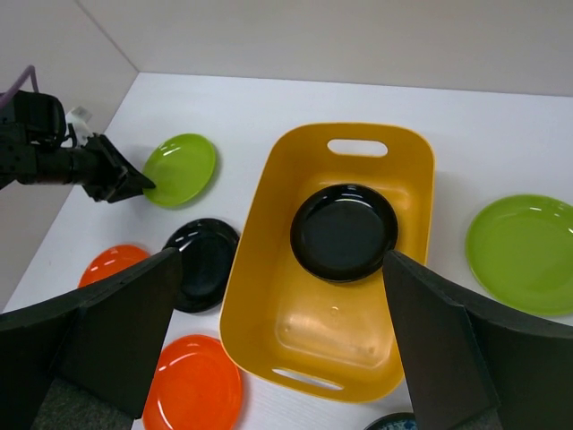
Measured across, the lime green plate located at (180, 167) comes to 14.9cm.
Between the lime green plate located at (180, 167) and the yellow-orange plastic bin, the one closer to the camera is the yellow-orange plastic bin.
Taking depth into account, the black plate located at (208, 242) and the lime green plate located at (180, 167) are 17.2cm apart.
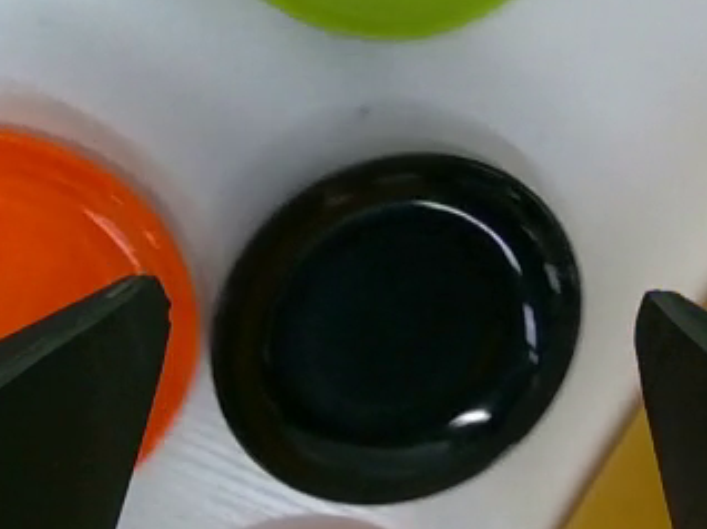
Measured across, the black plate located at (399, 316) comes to 14.7cm.
